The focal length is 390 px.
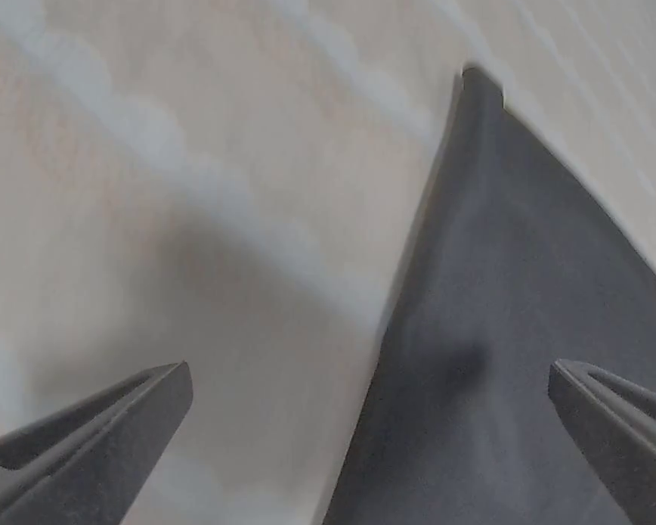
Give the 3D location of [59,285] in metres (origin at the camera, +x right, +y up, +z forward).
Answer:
(-0.070, -0.008, 0.093)

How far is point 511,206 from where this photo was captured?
0.496ft

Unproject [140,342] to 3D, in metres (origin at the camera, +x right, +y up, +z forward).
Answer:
(-0.050, -0.023, 0.102)

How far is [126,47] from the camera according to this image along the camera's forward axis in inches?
3.94

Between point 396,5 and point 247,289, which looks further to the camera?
point 396,5

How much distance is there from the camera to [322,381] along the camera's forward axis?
126 millimetres

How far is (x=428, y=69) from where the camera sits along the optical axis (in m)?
0.158

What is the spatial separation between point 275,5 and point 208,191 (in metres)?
0.075

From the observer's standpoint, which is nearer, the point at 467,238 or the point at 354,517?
the point at 354,517

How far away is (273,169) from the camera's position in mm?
122

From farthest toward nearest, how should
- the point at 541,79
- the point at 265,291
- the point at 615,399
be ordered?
the point at 541,79 > the point at 265,291 > the point at 615,399

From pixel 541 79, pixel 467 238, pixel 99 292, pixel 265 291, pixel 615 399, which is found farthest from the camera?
pixel 541 79

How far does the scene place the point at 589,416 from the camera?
0.249 feet

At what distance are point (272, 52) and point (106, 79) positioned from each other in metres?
0.056

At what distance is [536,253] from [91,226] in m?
0.164

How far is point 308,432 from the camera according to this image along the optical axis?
0.403ft

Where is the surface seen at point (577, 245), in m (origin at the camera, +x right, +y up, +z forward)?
(0.124, 0.004, 0.175)

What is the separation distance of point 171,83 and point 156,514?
12.5 centimetres

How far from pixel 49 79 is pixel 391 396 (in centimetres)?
14.0

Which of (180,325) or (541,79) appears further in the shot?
(541,79)

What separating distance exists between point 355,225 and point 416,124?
0.054m

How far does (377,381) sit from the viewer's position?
130mm

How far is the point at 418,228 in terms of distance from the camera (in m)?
0.149
